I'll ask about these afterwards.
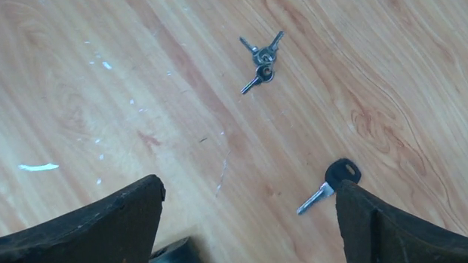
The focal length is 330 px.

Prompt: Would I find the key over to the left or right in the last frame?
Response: Right

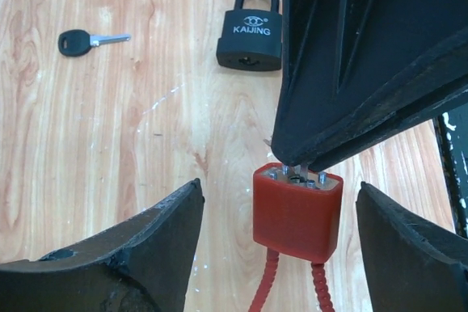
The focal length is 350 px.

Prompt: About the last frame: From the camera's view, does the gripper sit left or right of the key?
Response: Right

